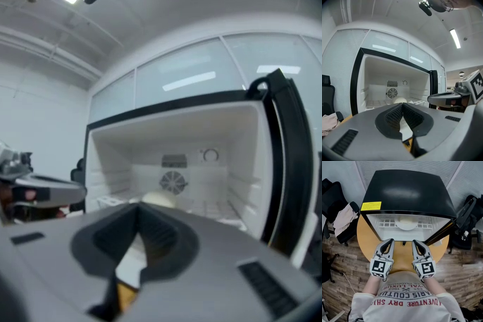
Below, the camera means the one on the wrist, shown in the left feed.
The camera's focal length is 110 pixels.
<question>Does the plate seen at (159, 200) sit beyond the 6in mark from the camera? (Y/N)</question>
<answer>Y</answer>
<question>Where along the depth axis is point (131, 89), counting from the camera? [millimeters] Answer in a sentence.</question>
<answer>The range from the camera to point (131, 89) is 1118mm.</answer>
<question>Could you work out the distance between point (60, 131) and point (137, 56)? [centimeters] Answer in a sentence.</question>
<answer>Point (60, 131) and point (137, 56) are 172cm apart.</answer>
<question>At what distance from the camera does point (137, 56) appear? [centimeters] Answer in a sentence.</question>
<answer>Measured from the camera, point (137, 56) is 110cm away.</answer>
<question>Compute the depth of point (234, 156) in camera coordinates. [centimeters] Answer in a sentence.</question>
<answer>Point (234, 156) has a depth from the camera of 25cm.</answer>
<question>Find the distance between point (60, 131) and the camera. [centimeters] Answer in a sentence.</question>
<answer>Point (60, 131) is at a depth of 119cm.</answer>
